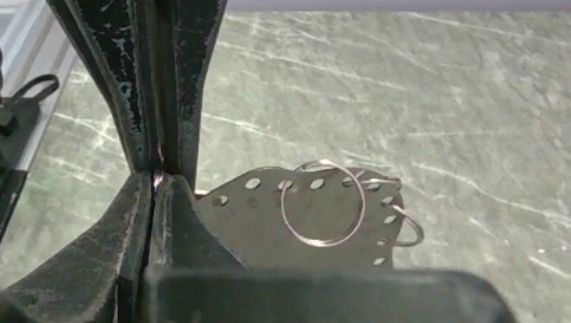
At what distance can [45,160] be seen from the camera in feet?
1.552

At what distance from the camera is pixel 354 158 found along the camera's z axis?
49.3 cm

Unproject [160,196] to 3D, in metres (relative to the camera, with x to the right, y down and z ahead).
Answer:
(-0.026, 0.007, 0.124)

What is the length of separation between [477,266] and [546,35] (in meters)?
0.305

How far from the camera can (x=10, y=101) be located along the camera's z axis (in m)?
0.504

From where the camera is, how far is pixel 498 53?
60.3cm

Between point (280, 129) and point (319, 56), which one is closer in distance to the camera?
point (280, 129)

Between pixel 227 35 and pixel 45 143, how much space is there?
0.223 meters

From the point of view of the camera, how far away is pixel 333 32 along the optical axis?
619 mm

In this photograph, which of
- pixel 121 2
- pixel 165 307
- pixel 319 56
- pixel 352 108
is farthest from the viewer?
pixel 319 56

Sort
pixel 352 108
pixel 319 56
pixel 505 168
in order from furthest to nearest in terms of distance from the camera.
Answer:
pixel 319 56
pixel 352 108
pixel 505 168

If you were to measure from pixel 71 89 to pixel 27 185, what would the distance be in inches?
4.81

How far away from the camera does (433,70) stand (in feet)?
1.904

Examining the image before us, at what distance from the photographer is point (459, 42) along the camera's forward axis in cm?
61.4

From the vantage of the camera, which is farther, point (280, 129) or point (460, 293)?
point (280, 129)

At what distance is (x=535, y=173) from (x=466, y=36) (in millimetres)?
187

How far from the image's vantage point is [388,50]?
601 mm

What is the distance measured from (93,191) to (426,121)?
281 millimetres

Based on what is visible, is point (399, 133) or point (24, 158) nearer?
point (24, 158)

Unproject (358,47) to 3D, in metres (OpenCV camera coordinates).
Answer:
(0.069, -0.112, 0.602)

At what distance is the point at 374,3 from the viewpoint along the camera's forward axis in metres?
0.674

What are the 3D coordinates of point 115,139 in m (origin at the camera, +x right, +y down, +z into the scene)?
(-0.144, -0.019, 0.496)

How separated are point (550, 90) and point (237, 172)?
0.954ft
